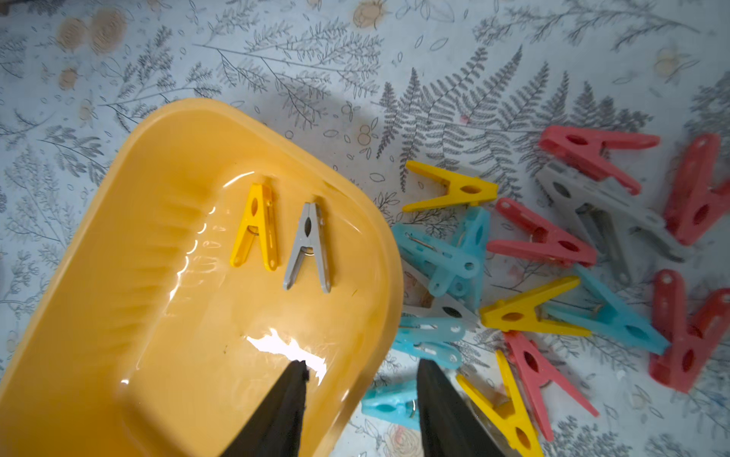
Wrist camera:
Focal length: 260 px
Q1. From this vantage point, how far off is the yellow clothespin @ (x=254, y=227)?
a. 99mm
b. 178mm
A1. b

Q2. What is the depth value of the grey clothespin @ (x=310, y=247)?
a. 291mm
b. 99mm
c. 170mm
A2. c

Q3. Estimate, in the real 3D scene, the distance from the yellow clothespin @ (x=254, y=227) to the point at (x=92, y=214).
a. 37mm
b. 80mm
A3. b

Q4. Straight-line distance, the grey clothespin @ (x=310, y=247) to the point at (x=395, y=225)?
a. 28mm
b. 57mm
A4. b

Q5. how far apart the point at (x=243, y=358) and the point at (x=503, y=404)
a. 118mm
b. 171mm
c. 247mm
A5. b

